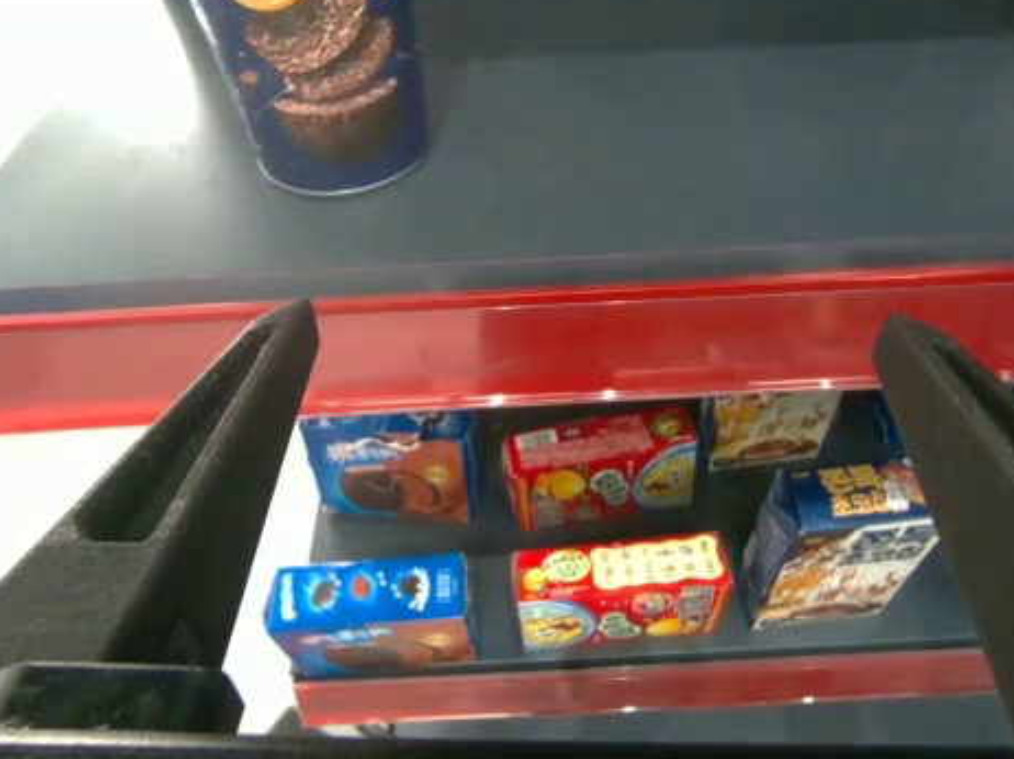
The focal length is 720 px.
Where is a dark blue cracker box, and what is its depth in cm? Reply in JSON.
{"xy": [365, 617], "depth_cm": 47.0}
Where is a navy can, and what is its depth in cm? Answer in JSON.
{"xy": [310, 27], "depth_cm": 21.1}
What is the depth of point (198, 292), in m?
0.225
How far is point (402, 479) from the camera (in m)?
0.575
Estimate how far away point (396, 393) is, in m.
0.234
